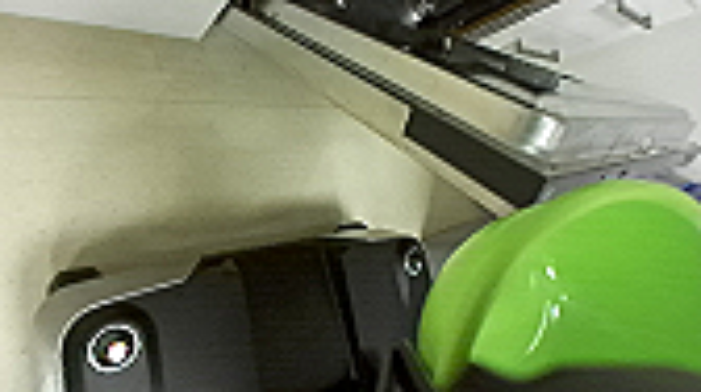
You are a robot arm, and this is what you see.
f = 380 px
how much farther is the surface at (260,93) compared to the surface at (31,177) 0.279 m
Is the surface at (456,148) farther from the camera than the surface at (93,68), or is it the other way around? The surface at (93,68)
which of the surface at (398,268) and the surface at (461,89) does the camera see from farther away The surface at (398,268)
